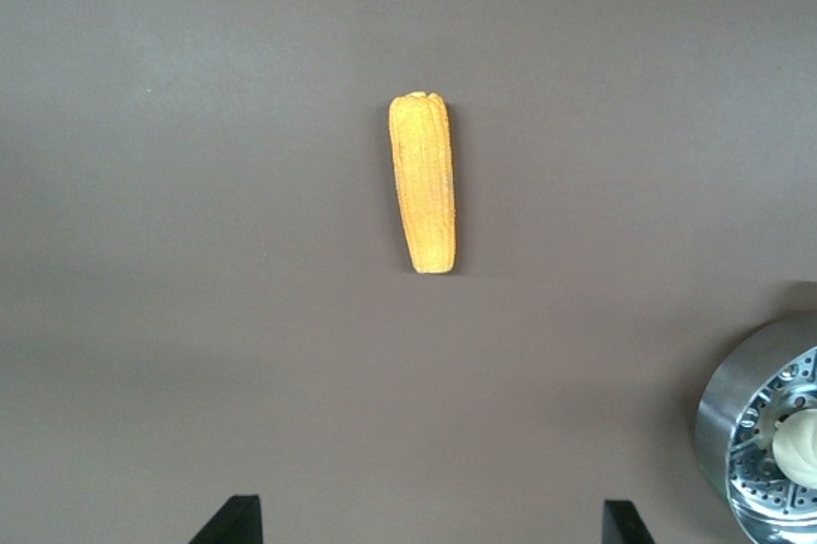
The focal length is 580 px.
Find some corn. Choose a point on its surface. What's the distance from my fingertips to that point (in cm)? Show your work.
Where the fingertips would meet: pixel (437, 513), depth ≈ 16.4 cm
Corn: pixel (417, 113), depth ≈ 48.0 cm
Ahead = object depth - fingertip depth = 48.0 - 16.4 = 31.6 cm
Right of the fingertips ≈ -3.8 cm
Down from the fingertips ≈ -21.6 cm
Straight-line distance = √(ahead² + right² + down²) = √(31.6² + (-3.8)² + (-21.6)²) = 38.5 cm
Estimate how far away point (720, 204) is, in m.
0.538
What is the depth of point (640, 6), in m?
0.497
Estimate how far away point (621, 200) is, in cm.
53.7
